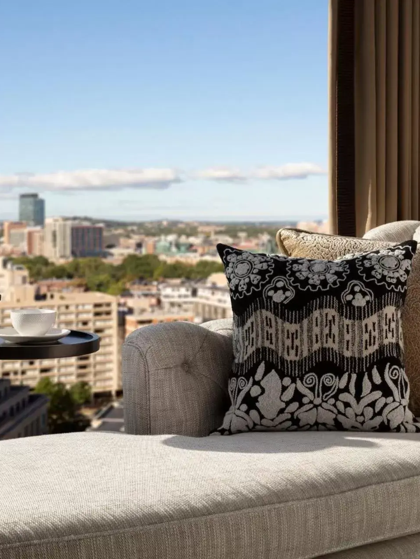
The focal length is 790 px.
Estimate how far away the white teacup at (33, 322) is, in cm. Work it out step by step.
Edge pixels: (11, 321), (55, 321)
Physical size ≈ 11.9 cm
Apparent size = 55 − 11 = 44 px
Distance from the camera = focal length × physical size ÷ apparent size = 790 × 11.9 ÷ 44 = 213.7 cm
